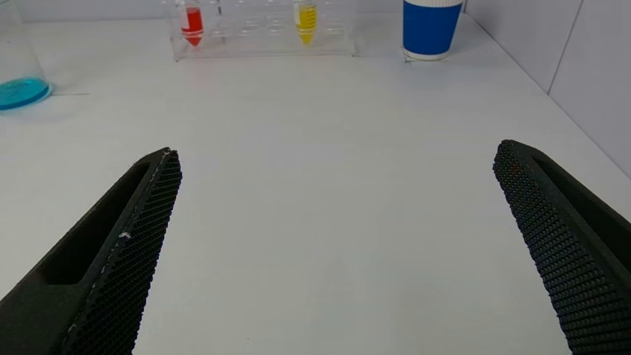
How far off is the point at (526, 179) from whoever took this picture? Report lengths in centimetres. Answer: 10.9 centimeters
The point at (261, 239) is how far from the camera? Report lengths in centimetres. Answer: 29.3 centimeters
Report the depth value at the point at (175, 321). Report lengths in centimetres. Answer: 24.3 centimeters
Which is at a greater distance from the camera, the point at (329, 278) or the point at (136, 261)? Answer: The point at (329, 278)
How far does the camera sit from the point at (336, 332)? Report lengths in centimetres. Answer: 23.7 centimeters
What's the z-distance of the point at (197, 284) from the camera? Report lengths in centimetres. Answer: 26.3 centimeters
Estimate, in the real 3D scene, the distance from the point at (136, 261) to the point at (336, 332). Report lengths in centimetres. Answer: 16.8 centimeters
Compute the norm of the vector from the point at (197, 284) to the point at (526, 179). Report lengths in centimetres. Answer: 21.2 centimeters
